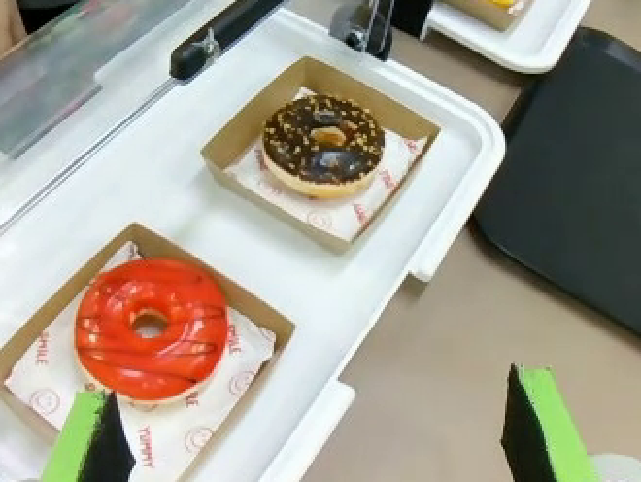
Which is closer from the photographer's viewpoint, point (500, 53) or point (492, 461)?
point (492, 461)

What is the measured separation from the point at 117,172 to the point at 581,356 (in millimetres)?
369

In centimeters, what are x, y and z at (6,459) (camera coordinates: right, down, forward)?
(-17.9, 12.7, 36.3)

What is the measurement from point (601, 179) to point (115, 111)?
1.416 feet

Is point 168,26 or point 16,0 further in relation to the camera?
point 16,0

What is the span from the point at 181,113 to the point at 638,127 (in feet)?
1.421

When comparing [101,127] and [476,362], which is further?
[476,362]

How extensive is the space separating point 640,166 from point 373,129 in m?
0.265

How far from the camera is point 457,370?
0.463 metres

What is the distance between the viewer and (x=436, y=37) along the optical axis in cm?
66.2

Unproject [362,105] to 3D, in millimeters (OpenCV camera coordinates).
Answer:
(35, -110, 564)

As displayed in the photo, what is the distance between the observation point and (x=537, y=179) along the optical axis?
0.573 m

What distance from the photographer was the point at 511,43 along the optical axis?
649 millimetres

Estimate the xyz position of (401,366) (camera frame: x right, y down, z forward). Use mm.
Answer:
(54, 83, 459)

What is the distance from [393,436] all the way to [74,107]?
0.273m

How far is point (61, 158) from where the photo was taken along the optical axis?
0.324 m

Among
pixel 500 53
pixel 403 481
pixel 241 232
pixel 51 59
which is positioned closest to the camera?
pixel 51 59

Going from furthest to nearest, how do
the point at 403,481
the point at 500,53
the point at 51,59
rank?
the point at 500,53 > the point at 403,481 > the point at 51,59

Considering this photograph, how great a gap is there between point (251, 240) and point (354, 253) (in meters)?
0.074

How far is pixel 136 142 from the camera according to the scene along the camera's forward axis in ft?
1.724

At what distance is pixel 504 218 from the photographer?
0.542m

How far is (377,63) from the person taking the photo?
585mm

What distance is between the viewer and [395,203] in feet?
1.732
